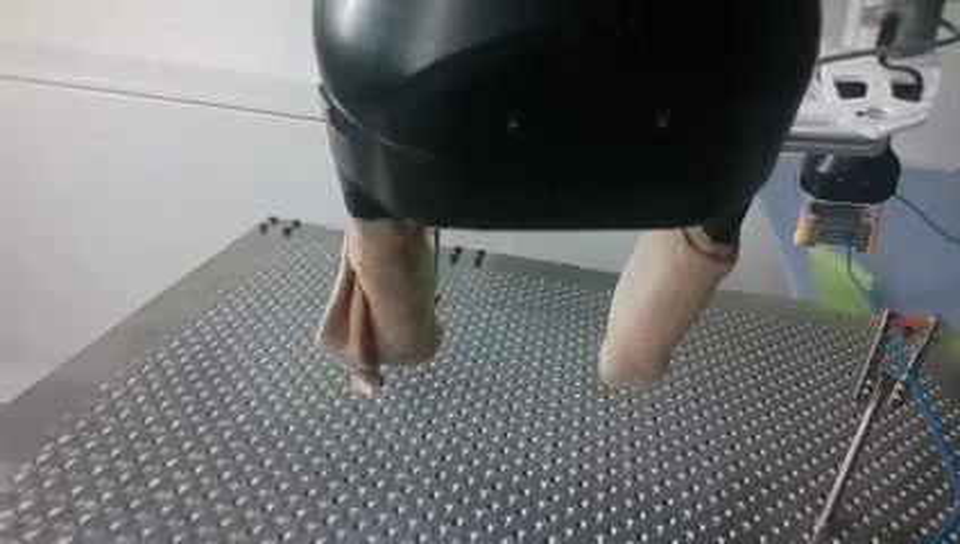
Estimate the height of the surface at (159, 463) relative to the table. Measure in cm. Its height is 0.0 cm.
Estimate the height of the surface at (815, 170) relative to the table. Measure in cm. It's 20.4 cm up.
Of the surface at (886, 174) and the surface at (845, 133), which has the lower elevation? It's the surface at (886, 174).
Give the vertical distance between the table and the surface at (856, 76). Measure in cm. It's 28.5 cm up.
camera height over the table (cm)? The camera is at 34.3 cm.
